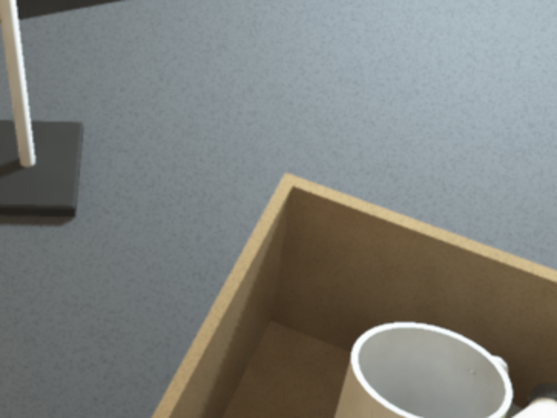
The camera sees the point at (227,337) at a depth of 717 millimeters.
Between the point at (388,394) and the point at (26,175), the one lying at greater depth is the point at (26,175).
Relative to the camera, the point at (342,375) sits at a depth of 849 millimeters.
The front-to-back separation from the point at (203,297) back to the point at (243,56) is 180 millimeters.
